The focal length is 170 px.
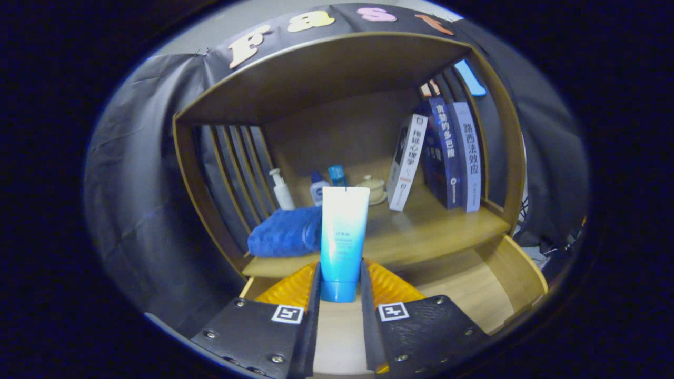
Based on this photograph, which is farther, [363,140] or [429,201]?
[363,140]

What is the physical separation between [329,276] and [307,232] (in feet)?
0.620

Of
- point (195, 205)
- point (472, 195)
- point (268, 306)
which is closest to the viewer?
point (268, 306)

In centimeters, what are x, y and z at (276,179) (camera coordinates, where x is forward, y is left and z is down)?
(46.4, 18.4, -5.7)

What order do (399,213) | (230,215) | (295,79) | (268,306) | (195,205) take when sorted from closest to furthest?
(268,306) → (195,205) → (295,79) → (399,213) → (230,215)

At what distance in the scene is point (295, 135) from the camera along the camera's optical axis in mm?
512

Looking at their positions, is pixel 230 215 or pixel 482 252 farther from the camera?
pixel 230 215

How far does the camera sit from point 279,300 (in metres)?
0.074

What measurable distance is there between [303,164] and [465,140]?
46.8cm

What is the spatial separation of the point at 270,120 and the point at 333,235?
0.534m

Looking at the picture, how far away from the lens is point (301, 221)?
1.076ft

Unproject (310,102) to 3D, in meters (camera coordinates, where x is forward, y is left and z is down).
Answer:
(0.430, 0.088, -0.316)

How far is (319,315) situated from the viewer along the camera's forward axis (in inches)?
10.49

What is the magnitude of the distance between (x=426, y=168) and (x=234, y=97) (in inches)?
20.12

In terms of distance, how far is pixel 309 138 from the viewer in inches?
20.27

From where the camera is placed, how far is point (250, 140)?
42.4 cm

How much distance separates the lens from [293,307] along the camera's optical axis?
2.50 inches

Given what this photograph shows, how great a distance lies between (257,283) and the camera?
0.281m

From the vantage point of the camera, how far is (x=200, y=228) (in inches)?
20.18

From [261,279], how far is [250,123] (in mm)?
484

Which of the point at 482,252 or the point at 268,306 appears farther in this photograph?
the point at 482,252

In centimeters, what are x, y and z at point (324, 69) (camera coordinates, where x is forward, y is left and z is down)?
(23.4, 3.2, -27.1)

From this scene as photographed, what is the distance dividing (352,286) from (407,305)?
0.190 ft
